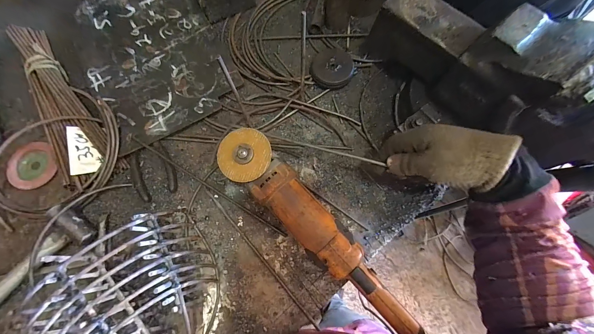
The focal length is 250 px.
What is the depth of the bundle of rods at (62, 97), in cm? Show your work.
Endpoints: (42, 31), (102, 186)
Real span ≈ 29.6 cm
Span in pixels = √((102 - 42)² + (186 - 31)²) = 166 px
Depth = focal length × real span / span in pixels = 250 × 29.6 / 166 = 44.6 cm
